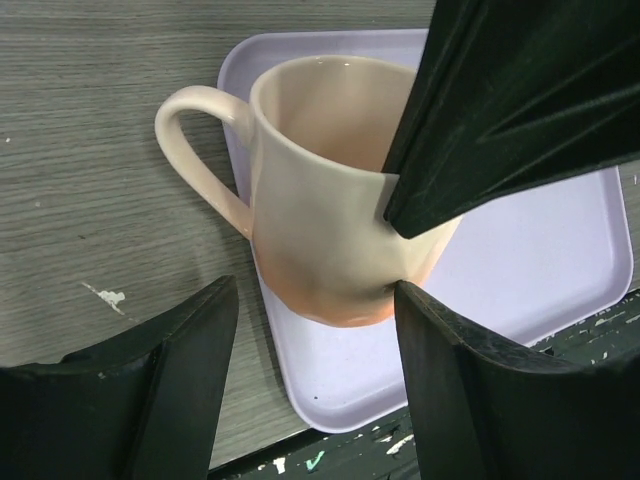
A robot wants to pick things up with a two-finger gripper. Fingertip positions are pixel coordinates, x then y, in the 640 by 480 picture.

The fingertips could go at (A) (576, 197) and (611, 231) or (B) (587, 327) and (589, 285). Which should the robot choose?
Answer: B

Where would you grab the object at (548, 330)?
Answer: [[588, 287], [593, 323]]

